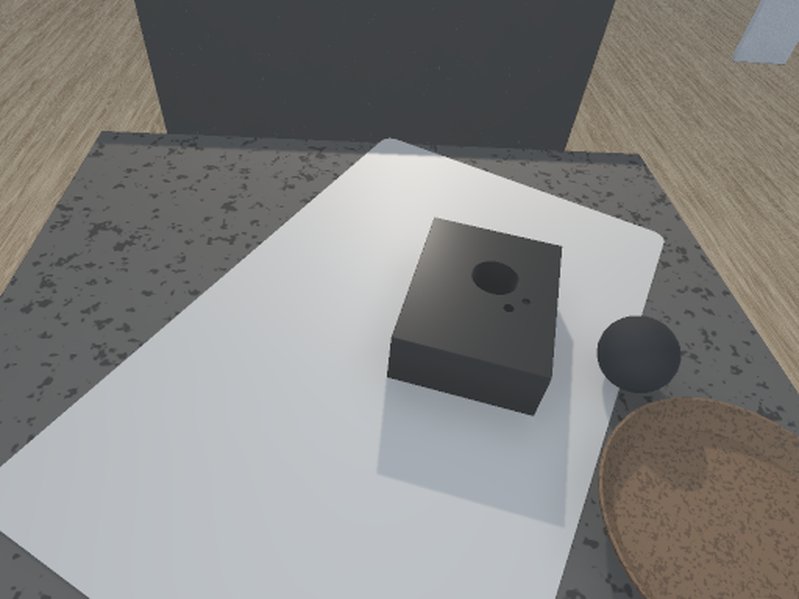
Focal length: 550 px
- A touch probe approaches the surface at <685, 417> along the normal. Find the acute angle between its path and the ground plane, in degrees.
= 46
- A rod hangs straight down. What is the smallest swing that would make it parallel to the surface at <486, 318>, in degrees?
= 90
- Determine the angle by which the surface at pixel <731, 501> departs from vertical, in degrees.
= 90
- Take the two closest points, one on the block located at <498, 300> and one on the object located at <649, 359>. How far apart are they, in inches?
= 1.4
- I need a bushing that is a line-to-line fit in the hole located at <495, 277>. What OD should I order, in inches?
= 1.5
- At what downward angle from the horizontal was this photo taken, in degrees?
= 46
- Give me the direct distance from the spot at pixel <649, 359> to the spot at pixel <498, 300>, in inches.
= 4.3
